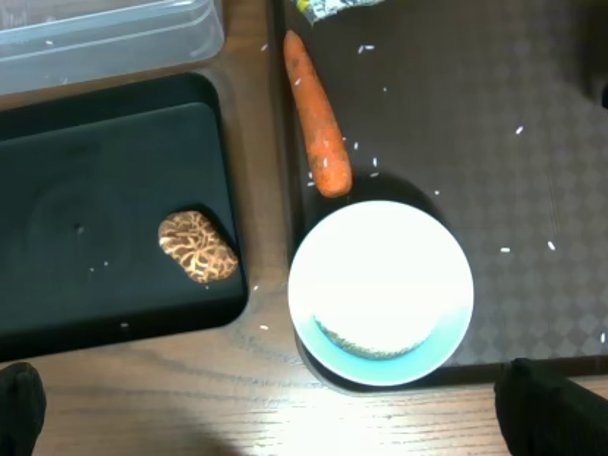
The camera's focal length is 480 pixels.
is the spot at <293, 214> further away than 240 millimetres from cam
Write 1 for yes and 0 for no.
1
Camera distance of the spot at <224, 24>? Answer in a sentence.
That's 382 millimetres.
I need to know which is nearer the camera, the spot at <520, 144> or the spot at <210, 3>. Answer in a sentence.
The spot at <210, 3> is nearer the lens.
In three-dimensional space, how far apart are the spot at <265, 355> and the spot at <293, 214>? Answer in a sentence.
It's about 109 millimetres.
